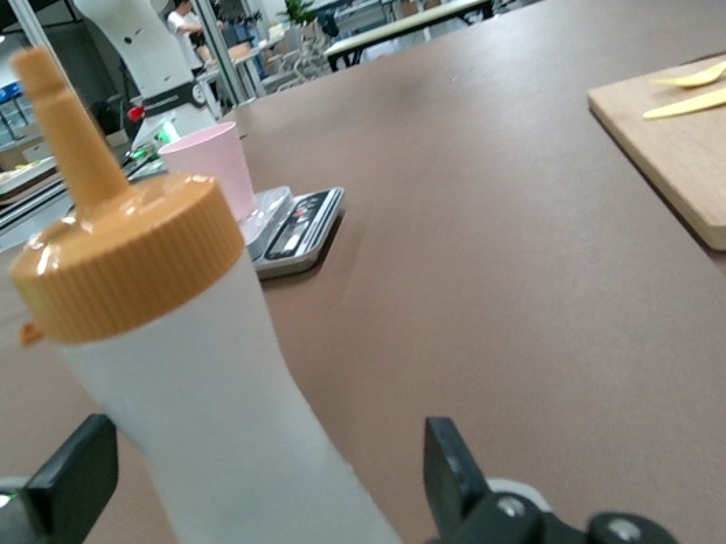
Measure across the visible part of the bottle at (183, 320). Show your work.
True size ≈ 4.5 cm
Opposite edges: (76, 376), (257, 283)
Apparent size = √((257 − 76)² + (376 − 283)²) = 203 px
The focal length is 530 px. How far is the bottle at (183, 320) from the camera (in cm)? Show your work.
Distance = focal length × true size ÷ apparent size = 530 × 4.5 ÷ 203 = 11.7 cm
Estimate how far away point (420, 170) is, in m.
0.563
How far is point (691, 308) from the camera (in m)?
0.253
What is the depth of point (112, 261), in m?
0.102
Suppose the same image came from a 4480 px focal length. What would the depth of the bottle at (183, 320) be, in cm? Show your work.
Distance = focal length × true size ÷ apparent size = 4480 × 4.5 ÷ 203 = 99.3 cm
